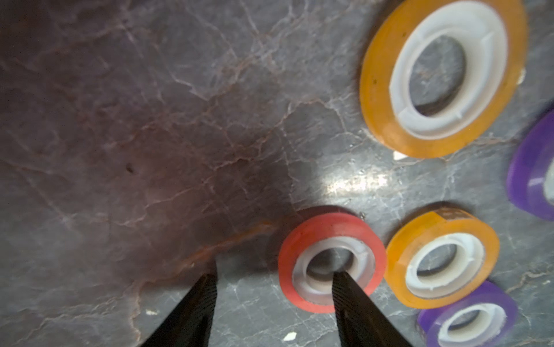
TCP line-up move for the purple roll seen at (487, 300) - Right: 11.9 cm, down: 2.1 cm.
the yellow strip seen at (441, 222) lateral position vs fingertips - Right: 7.6 cm.
the purple roll seen at (487, 300) depth value - 10.8 cm.
the yellow strip seen at (441, 222) vertical misalignment, end effector frame - Up: 2.9 cm.
